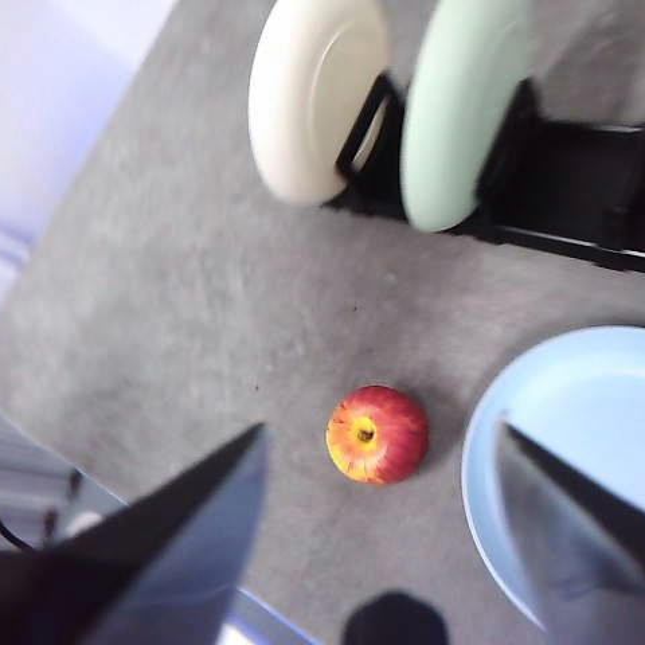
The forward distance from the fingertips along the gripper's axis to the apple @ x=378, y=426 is 0.260 m.
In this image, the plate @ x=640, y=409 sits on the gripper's right.
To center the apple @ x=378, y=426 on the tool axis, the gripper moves 0.005 m to the left and 0.155 m down.
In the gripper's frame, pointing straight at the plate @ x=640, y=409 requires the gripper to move down.
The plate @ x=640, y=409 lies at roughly 0.414 m from the camera.
